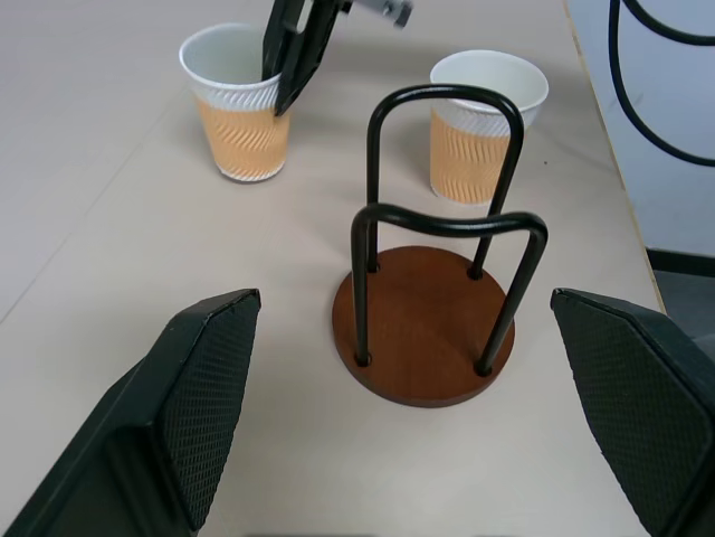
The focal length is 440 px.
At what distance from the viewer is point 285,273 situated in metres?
0.285

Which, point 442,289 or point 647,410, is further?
point 442,289

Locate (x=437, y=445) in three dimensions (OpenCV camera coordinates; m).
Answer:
(0.040, 0.088, 0.221)

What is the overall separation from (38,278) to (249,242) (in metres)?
0.140

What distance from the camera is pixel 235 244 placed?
0.303 metres

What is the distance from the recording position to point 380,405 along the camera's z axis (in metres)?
0.233

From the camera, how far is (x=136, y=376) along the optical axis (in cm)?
6.5

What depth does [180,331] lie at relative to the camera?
74mm

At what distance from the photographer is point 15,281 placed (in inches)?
11.27

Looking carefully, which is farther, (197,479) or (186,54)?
(186,54)

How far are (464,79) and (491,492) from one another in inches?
10.02

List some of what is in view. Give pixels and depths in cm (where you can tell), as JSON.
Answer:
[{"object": "wire cup holder", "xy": [430, 324]}, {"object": "counter", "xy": [124, 257], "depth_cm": 29.6}]

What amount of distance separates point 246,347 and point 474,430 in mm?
168

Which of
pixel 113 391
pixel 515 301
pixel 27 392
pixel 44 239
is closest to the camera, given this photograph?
pixel 113 391

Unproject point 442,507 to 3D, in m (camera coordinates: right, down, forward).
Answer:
(0.040, 0.110, 0.204)

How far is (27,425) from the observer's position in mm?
227

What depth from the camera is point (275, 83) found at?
0.910 feet

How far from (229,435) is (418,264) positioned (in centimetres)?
20.9
